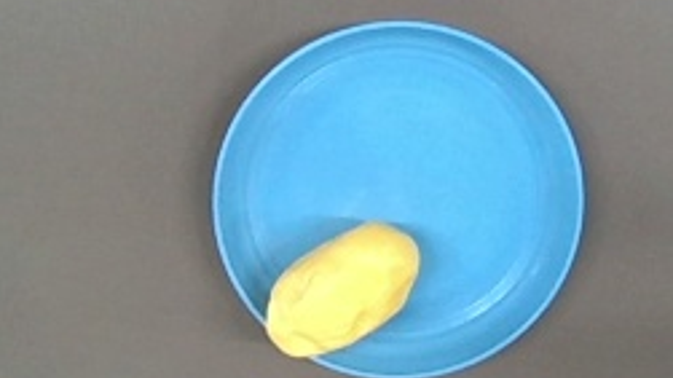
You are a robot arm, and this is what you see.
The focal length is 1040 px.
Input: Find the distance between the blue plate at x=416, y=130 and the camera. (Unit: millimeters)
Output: Approx. 565 mm.
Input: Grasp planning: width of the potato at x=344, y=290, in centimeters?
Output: Approx. 5.1 cm.
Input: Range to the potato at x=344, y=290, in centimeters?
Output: Approx. 52.9 cm.
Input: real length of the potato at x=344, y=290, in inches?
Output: Approx. 3.5 in.
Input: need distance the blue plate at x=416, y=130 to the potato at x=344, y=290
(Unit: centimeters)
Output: Approx. 9.9 cm.
